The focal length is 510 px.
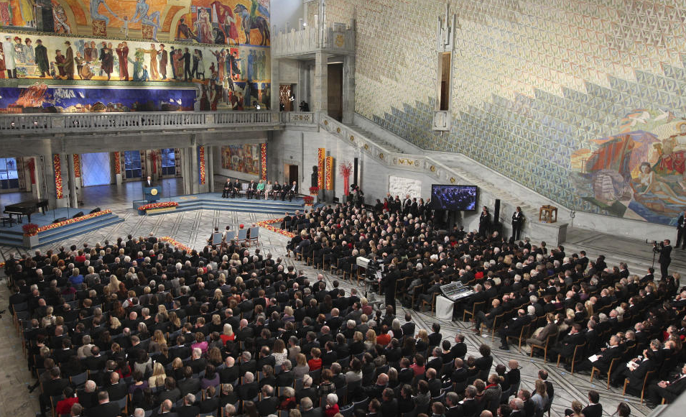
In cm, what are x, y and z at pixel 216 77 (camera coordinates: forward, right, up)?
(2852, -705, 731)

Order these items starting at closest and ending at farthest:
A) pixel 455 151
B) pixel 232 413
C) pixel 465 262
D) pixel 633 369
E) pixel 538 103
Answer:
pixel 232 413, pixel 633 369, pixel 465 262, pixel 538 103, pixel 455 151

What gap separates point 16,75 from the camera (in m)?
22.2

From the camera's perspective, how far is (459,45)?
2306cm

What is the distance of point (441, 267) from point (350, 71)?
16.9 meters

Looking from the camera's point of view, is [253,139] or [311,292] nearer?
[311,292]

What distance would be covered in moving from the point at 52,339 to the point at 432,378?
6.70 metres

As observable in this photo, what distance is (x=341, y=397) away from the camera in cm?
801

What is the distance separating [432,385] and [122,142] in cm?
2148

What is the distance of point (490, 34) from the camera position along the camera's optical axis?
859 inches

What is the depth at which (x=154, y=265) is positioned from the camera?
527 inches

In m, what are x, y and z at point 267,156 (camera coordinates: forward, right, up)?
(30.35, -4.48, 3.09)

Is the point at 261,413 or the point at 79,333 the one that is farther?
the point at 79,333

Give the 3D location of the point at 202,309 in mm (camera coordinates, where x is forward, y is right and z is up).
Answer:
(10382, -2857, -2048)

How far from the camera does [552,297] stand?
11903 millimetres

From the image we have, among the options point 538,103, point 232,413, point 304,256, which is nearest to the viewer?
point 232,413

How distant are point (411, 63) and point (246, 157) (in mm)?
13784

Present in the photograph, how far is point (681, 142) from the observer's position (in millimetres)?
17241

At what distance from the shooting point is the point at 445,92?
24.6 metres

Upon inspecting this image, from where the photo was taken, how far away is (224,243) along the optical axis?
1561 cm

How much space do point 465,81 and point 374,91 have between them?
5.71 meters

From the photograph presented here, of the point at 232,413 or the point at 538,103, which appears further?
the point at 538,103

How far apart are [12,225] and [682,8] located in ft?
82.0
